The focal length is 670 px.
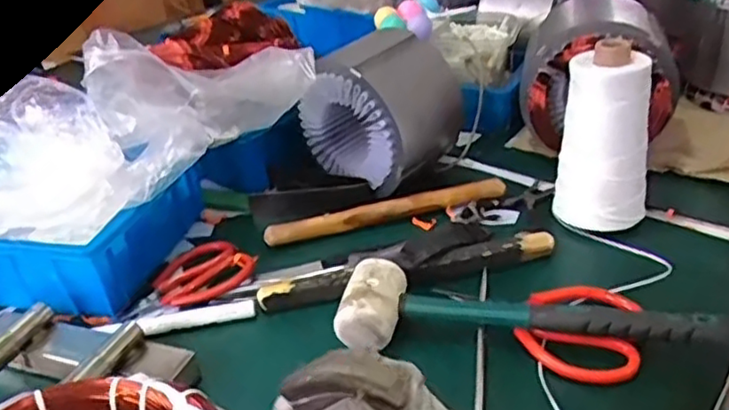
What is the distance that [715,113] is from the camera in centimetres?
80.7

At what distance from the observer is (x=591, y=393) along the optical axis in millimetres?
480

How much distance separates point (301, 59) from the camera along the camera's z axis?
63.2cm

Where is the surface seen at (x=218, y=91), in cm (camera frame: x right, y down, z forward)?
(-12.5, -9.7, 57.4)

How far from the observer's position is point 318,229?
650mm

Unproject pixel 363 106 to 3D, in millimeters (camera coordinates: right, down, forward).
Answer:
(-1, -94, 637)

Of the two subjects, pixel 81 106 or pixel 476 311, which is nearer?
pixel 476 311

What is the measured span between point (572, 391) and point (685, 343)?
0.291 ft

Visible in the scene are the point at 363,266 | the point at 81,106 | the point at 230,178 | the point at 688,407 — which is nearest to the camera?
the point at 688,407

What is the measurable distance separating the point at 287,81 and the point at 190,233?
197mm

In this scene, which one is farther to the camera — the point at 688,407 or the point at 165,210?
the point at 165,210

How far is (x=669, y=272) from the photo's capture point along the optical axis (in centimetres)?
56.5

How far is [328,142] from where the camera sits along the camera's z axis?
0.70 metres

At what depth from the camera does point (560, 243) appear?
615 mm

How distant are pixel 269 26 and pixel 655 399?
1.842 ft

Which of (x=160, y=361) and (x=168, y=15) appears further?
(x=168, y=15)

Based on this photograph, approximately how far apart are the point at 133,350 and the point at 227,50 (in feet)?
1.19

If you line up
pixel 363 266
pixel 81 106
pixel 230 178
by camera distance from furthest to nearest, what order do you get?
1. pixel 230 178
2. pixel 81 106
3. pixel 363 266

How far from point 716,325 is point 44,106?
0.59 meters

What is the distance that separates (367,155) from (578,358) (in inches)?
11.03

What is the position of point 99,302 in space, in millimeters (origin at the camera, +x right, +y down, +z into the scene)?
(-229, 84, 581)

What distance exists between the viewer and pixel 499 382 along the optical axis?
1.567ft

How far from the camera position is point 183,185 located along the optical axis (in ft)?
2.21
